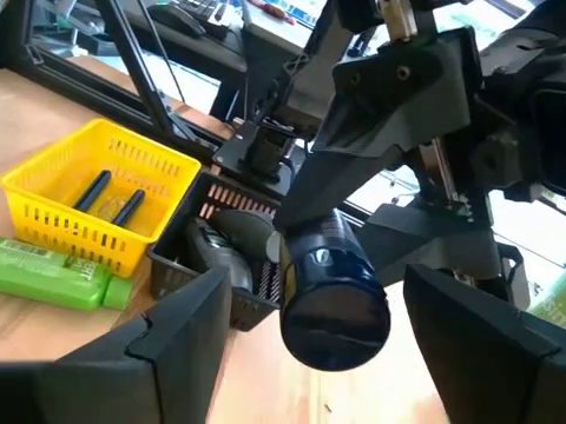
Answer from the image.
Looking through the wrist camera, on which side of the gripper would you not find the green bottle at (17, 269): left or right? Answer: right
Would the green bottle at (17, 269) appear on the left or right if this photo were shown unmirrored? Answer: left
